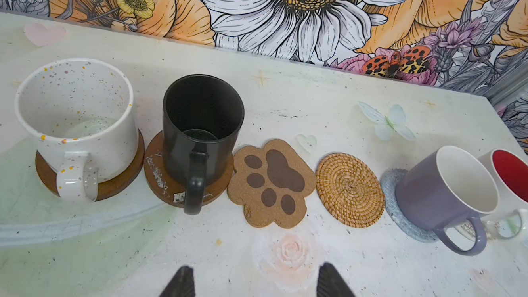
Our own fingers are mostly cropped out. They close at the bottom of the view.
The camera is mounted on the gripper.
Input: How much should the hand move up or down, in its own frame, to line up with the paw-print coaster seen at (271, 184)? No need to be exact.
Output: down 5 inches
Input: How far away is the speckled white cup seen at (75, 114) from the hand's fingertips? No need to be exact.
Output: 12 inches
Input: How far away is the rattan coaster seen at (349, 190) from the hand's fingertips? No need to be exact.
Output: 13 inches
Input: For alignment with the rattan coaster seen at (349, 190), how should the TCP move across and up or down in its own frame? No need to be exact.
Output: right 5 inches, down 6 inches
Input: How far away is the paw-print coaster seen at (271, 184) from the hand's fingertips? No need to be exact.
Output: 10 inches
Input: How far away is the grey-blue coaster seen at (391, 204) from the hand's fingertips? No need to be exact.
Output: 14 inches
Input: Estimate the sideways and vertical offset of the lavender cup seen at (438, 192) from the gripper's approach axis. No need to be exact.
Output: right 9 inches, down 5 inches
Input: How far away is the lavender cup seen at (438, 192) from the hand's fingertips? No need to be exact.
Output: 13 inches
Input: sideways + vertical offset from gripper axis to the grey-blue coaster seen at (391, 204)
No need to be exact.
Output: right 8 inches, down 7 inches
